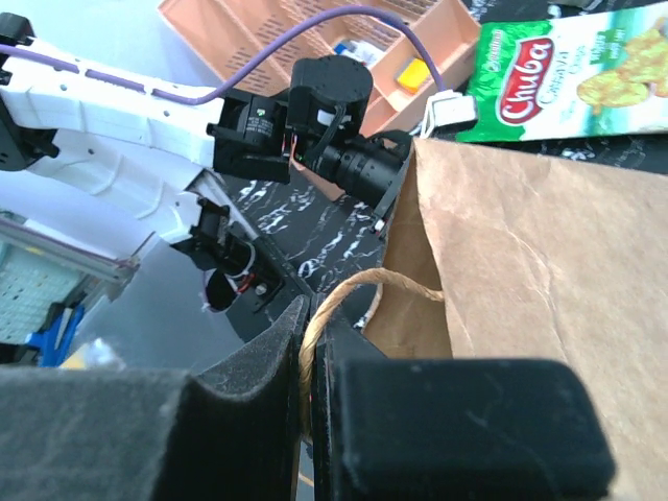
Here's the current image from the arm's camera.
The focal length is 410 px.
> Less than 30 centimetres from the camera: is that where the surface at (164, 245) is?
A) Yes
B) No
B
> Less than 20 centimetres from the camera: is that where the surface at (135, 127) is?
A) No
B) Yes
A
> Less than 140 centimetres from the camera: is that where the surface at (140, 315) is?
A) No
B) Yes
B
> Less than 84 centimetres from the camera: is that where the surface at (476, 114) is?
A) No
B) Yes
B
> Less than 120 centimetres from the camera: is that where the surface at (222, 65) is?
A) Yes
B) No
A
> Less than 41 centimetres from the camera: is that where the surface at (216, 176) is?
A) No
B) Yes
A
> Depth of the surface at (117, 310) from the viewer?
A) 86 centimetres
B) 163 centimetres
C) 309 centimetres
A
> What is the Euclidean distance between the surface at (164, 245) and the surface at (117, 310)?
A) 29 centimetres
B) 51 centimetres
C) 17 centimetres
C
